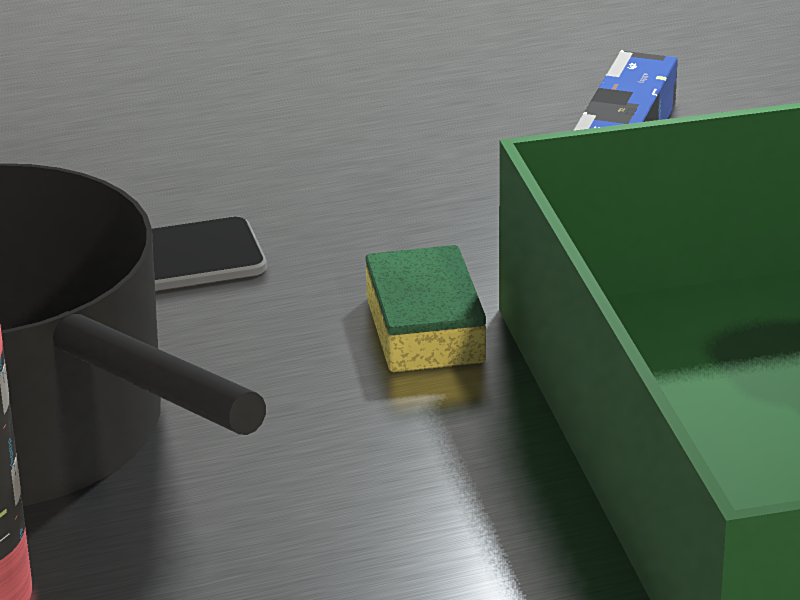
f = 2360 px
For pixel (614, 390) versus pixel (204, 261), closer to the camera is pixel (614, 390).
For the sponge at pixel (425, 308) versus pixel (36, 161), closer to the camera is the sponge at pixel (425, 308).
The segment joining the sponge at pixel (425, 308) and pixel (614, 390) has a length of 0.21 m.
